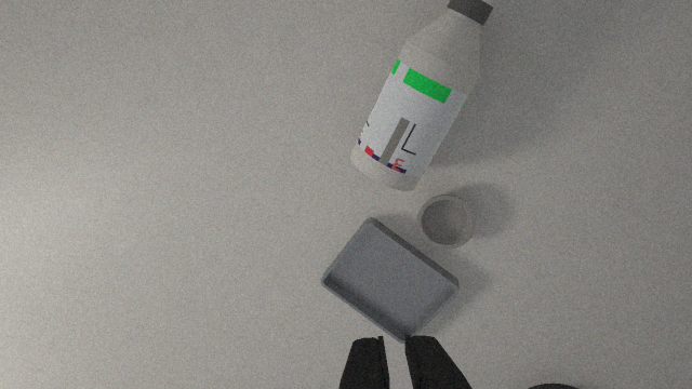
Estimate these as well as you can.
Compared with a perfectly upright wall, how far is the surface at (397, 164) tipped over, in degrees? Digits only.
75
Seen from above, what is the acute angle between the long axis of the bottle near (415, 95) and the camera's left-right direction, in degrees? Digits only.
65
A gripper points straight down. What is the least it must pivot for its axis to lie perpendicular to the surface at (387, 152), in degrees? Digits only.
5
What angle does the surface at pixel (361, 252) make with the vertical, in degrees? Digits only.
90
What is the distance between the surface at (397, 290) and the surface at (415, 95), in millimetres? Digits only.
210
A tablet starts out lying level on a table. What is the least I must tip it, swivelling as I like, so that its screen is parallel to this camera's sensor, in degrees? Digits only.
25
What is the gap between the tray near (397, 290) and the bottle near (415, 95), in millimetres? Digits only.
58
